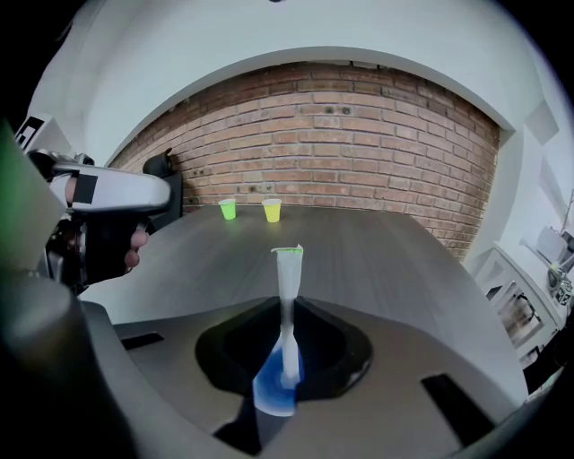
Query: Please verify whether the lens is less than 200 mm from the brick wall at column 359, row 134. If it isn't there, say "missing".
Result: no
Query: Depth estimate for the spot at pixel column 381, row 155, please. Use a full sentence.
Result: The range from the camera to the spot at pixel column 381, row 155 is 468 mm.
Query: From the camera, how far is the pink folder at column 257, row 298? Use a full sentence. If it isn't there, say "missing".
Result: missing
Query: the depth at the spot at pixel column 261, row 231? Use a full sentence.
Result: As far as I can tell, the spot at pixel column 261, row 231 is 454 mm from the camera.
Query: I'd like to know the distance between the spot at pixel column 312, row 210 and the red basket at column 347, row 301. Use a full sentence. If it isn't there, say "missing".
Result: missing
